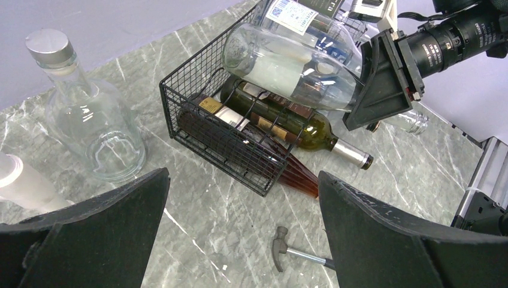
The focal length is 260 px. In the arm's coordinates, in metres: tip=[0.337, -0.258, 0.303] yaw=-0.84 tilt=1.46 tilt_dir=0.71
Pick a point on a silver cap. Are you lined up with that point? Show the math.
Silver cap: at (47, 42)
Going straight down, the gripper lands at: (217, 258)
Gap right in the picture ~ -0.176 m
Gap up in the picture ~ 0.132 m
Picture right, in the arm's axes = (cos(yaw), sin(yaw)) = (cos(-0.84), sin(-0.84)) = (0.667, -0.745)
Picture up, in the arm's axes = (-sin(yaw), cos(yaw)) = (0.745, 0.667)
Move = gap right * picture right + gap up * picture up = -0.176 * (0.667, -0.745) + 0.132 * (0.745, 0.667) = (-0.019, 0.219) m
New position = tip + move = (0.337, -0.258) + (-0.019, 0.219) = (0.318, -0.039) m
Length of the move = sqrt((-0.019)**2 + 0.219**2) = 0.220 m
Lined up (within 0.02 m)? 0.220 >= 0.02, so no
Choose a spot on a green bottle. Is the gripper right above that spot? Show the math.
Green bottle: at (299, 116)
Going straight down, the gripper lands at: (217, 258)
Gap right in the picture ~ 0.116 m
Gap up in the picture ~ 0.216 m
Picture right, in the arm's axes = (cos(yaw), sin(yaw)) = (cos(-0.84), sin(-0.84)) = (0.667, -0.745)
Picture up, in the arm's axes = (-sin(yaw), cos(yaw)) = (0.745, 0.667)
Move = gap right * picture right + gap up * picture up = 0.116 * (0.667, -0.745) + 0.216 * (0.745, 0.667) = (0.238, 0.058) m
New position = tip + move = (0.337, -0.258) + (0.238, 0.058) = (0.575, -0.200) m
Length of the move = sqrt(0.238**2 + 0.058**2) = 0.245 m
Lined up (within 0.02 m)? 0.245 >= 0.02, so no
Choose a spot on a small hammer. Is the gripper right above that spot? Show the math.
Small hammer: at (279, 246)
Going straight down, the gripper lands at: (217, 258)
Gap right in the picture ~ 0.092 m
Gap up in the picture ~ 0.018 m
Picture right, in the arm's axes = (cos(yaw), sin(yaw)) = (cos(-0.84), sin(-0.84)) = (0.667, -0.745)
Picture up, in the arm's axes = (-sin(yaw), cos(yaw)) = (0.745, 0.667)
Move = gap right * picture right + gap up * picture up = 0.092 * (0.667, -0.745) + 0.018 * (0.745, 0.667) = (0.075, -0.057) m
New position = tip + move = (0.337, -0.258) + (0.075, -0.057) = (0.412, -0.315) m
Length of the move = sqrt(0.075**2 + (-0.057)**2) = 0.094 m
Lined up (within 0.02 m)? 0.094 >= 0.02, so no
